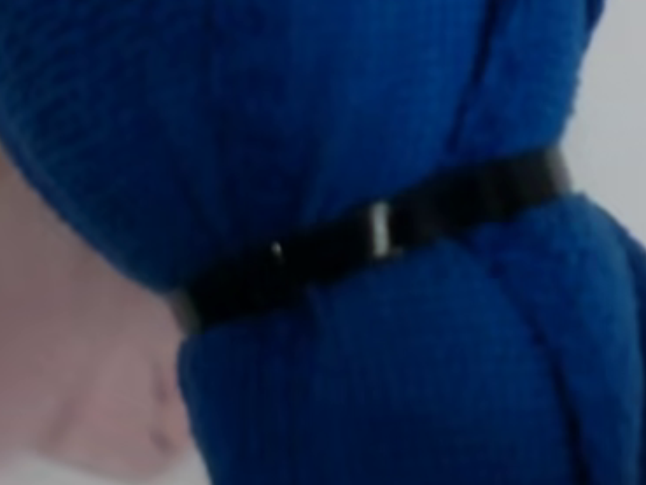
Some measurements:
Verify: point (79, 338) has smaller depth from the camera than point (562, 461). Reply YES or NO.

NO

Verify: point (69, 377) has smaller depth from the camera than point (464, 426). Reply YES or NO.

NO

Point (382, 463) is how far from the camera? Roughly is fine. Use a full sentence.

By my estimate, point (382, 463) is 8 cm from the camera.

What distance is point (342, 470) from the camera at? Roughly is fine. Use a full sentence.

The distance from the camera to point (342, 470) is 8 cm.

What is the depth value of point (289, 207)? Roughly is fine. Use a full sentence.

From the lens, point (289, 207) is about 8 cm away.

